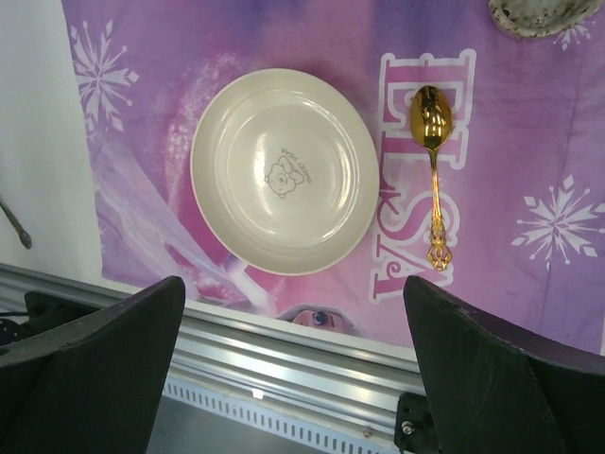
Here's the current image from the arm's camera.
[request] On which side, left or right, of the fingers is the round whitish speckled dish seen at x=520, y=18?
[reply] Right
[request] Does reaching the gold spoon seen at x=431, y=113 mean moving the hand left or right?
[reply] Right
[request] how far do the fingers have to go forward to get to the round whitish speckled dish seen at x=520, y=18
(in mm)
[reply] Approximately 213 mm
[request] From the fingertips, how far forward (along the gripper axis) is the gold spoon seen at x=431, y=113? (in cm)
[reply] Approximately 17.9 cm
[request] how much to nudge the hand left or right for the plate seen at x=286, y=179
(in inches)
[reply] Left 0.4 in
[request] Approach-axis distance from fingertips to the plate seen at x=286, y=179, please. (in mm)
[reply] Approximately 201 mm
